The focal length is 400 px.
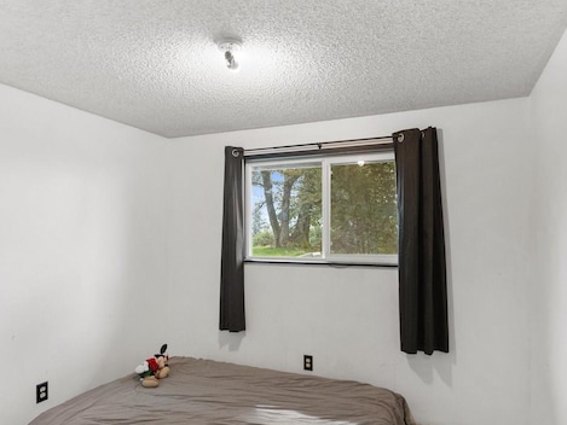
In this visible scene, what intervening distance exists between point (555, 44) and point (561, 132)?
0.45 metres

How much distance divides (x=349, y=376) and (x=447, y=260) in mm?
1162

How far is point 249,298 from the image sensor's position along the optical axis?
3461 mm

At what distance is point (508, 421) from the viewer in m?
2.63

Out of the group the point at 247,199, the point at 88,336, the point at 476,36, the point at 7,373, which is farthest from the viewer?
the point at 247,199

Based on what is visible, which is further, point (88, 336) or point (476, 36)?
point (88, 336)

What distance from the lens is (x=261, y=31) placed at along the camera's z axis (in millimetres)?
1897

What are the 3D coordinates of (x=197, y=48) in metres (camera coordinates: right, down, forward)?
(-0.43, -0.81, 2.07)

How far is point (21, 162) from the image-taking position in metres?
2.65

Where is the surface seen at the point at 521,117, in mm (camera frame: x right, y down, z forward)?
(1599, -633, 2715)

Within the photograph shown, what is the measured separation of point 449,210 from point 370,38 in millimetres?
1462

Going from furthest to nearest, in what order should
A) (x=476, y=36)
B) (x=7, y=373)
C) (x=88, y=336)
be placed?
(x=88, y=336), (x=7, y=373), (x=476, y=36)

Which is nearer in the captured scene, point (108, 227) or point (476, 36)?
point (476, 36)

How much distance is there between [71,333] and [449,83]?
10.1 ft

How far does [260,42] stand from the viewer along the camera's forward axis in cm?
200

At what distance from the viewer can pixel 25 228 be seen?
8.74ft

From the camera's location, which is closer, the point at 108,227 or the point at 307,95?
the point at 307,95

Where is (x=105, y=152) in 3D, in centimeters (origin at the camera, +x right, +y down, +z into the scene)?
(-141, -47, 327)

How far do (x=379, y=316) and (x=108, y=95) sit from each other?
2476 mm

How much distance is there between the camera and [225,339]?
3.54m

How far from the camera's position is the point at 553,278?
204 cm

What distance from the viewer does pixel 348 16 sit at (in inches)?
68.9

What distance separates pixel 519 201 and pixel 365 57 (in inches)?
58.1
